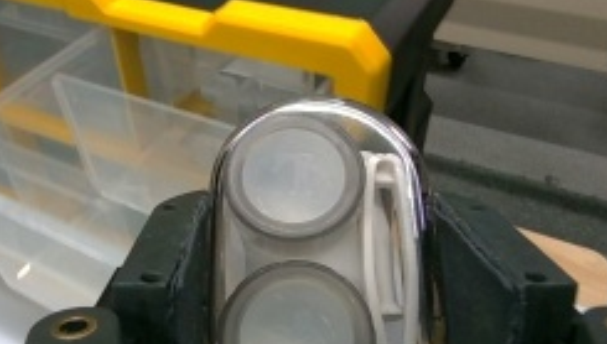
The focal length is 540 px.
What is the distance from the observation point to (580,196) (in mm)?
1522

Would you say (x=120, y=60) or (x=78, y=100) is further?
(x=120, y=60)

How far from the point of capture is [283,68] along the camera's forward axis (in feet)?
0.810

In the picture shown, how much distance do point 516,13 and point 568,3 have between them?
11.6cm

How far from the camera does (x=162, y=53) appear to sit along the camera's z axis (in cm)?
29.1

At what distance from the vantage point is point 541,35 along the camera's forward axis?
141.5 centimetres

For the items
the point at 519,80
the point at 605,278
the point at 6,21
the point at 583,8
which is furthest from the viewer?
the point at 519,80

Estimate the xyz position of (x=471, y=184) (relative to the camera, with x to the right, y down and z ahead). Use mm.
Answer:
(477, 37, 1561)

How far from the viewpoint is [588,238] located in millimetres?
1405

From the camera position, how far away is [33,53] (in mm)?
301

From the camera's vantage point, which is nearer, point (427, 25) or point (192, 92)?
point (427, 25)

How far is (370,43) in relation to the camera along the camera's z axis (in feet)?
0.674

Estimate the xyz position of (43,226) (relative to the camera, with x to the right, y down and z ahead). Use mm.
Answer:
(-85, 18, 170)

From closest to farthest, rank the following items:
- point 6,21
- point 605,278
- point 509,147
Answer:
point 6,21 < point 605,278 < point 509,147

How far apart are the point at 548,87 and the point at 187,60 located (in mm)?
1918

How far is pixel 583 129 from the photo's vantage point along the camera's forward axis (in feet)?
5.794

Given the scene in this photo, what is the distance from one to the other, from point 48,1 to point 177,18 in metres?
0.075

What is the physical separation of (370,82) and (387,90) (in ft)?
0.051

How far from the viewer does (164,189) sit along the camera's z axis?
0.246 m

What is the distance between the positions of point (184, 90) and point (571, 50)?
1.348 metres

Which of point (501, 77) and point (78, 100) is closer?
point (78, 100)

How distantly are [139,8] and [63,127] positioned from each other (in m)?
0.065

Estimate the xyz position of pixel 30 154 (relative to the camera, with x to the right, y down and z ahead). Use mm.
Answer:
(-121, -8, 232)
